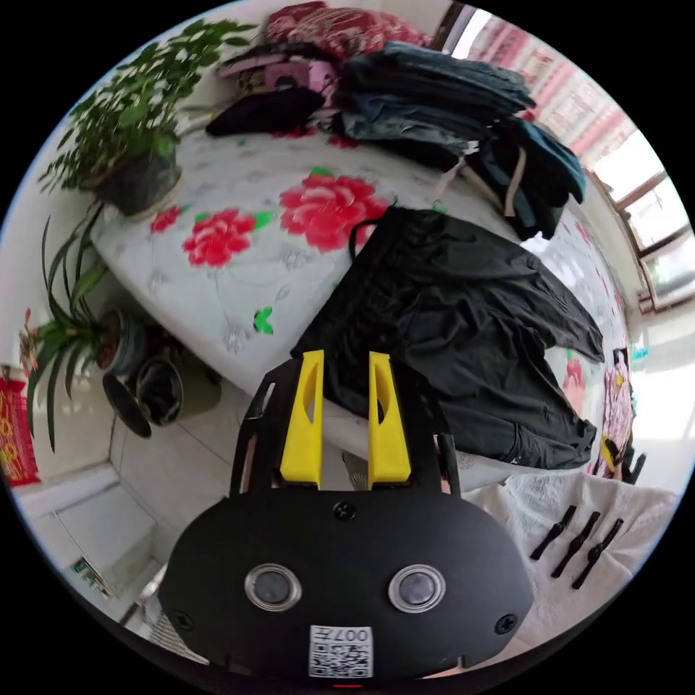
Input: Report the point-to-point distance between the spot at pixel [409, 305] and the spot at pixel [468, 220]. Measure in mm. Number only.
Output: 393
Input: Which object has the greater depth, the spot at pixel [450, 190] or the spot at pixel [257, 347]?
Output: spot at pixel [450, 190]
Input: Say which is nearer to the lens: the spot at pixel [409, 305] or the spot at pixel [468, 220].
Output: spot at pixel [409, 305]
